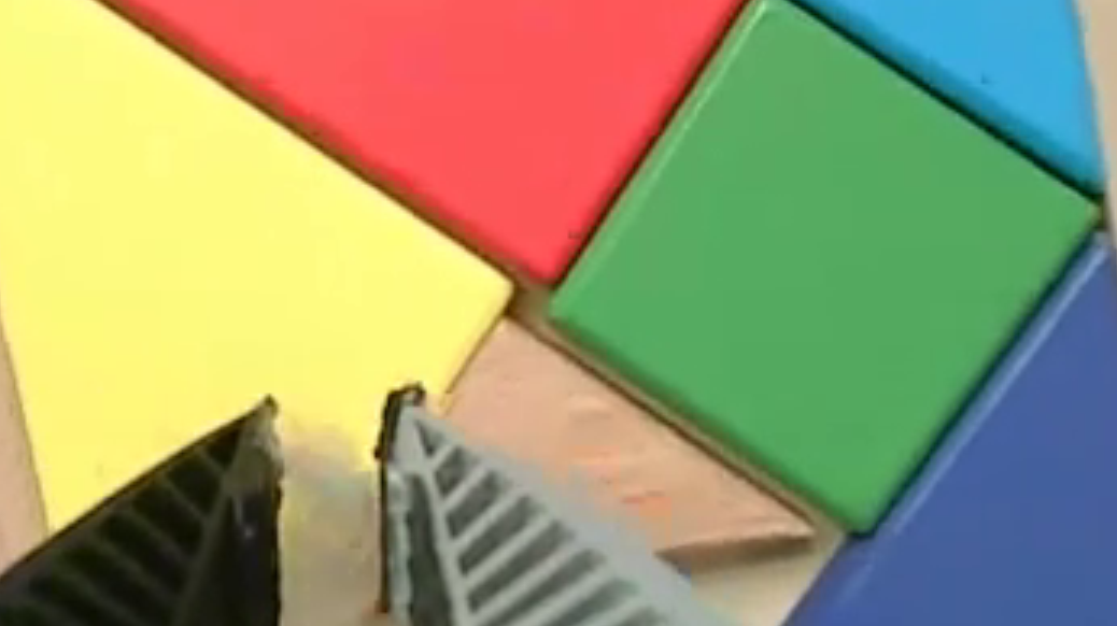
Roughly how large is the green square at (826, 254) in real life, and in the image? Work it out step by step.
True size ≈ 3.5 cm
Edges: (708, 434), (931, 98)
Size in pixels = sqrt((931 - 708)^2 + (434 - 98)^2) = 403 px
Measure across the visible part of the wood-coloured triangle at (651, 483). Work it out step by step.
True size ≈ 3.0 cm
Edges: (469, 363), (751, 550)
Size in pixels = sqrt((751 - 469)^2 + (550 - 363)^2) = 338 px
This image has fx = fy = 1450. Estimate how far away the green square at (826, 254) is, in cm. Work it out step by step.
Distance from the camera = focal length * true size / size in pixels = 1450 * 3.5 / 403 = 12.6 cm
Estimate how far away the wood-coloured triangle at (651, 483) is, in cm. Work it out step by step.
Distance from the camera = focal length * true size / size in pixels = 1450 * 3.0 / 338 = 12.9 cm
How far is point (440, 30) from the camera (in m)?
0.131
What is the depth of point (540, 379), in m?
0.132
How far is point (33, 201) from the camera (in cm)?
13.9
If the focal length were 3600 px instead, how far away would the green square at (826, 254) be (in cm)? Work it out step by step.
Distance from the camera = focal length * true size / size in pixels = 3600 * 3.5 / 403 = 31.3 cm
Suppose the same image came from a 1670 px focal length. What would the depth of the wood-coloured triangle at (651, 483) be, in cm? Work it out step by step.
Distance from the camera = focal length * true size / size in pixels = 1670 * 3.0 / 338 = 14.8 cm
